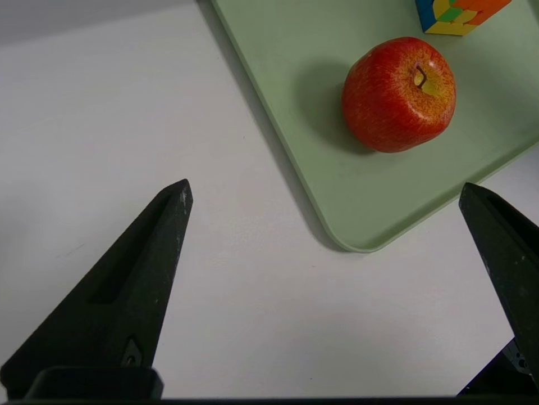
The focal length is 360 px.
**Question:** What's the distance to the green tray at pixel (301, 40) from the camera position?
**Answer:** 29.2 centimeters.

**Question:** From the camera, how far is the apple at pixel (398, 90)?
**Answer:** 23.2 centimeters.

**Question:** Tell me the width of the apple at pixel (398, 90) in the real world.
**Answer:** 8.1 centimeters.

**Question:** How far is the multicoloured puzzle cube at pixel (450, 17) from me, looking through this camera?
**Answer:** 32.6 centimeters.

